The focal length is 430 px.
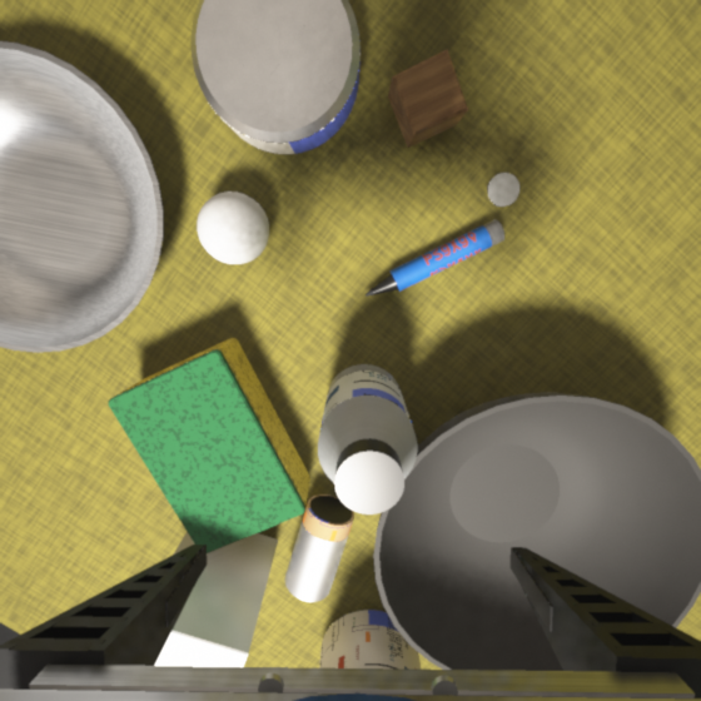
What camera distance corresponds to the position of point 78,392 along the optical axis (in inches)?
11.31

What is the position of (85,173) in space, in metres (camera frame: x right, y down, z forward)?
(-0.157, -0.105, 0.252)

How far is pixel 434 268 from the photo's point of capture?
0.834 ft

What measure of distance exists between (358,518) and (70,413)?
0.213 meters

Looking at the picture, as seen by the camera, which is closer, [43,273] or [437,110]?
[437,110]

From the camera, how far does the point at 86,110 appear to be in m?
0.233

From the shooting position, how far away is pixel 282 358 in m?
0.281

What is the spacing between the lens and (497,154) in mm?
252

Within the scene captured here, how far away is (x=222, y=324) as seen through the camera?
0.276 meters

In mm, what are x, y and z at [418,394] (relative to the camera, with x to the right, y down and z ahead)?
(46, 30, 286)

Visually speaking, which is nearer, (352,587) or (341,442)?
(341,442)

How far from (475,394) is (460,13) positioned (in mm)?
224

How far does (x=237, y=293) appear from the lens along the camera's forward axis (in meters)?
0.272

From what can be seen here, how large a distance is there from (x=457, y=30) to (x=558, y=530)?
324 millimetres

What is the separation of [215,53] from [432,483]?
0.919ft

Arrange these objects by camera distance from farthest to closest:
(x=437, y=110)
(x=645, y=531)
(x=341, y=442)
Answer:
1. (x=645, y=531)
2. (x=437, y=110)
3. (x=341, y=442)

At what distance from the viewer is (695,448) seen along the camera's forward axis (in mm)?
293
